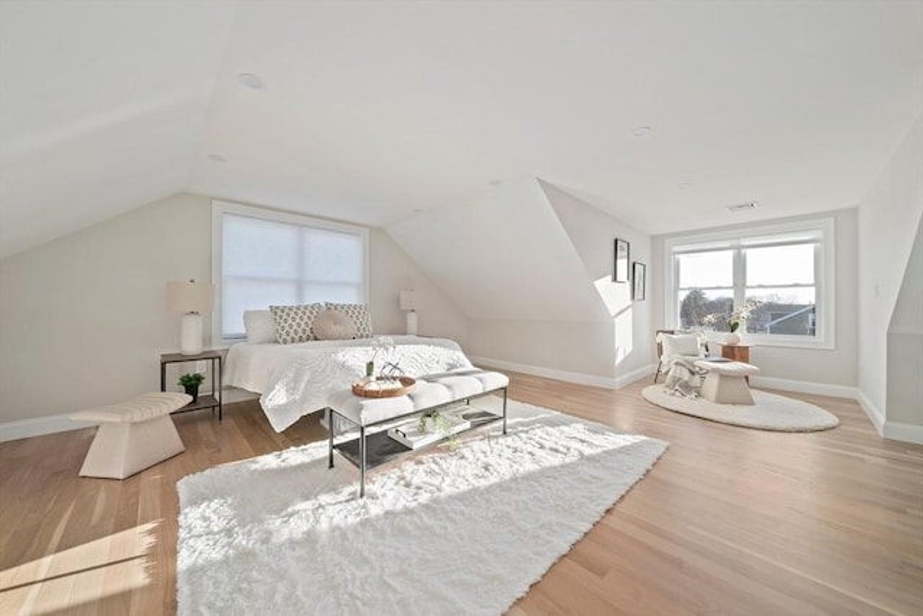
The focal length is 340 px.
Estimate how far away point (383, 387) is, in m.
2.109
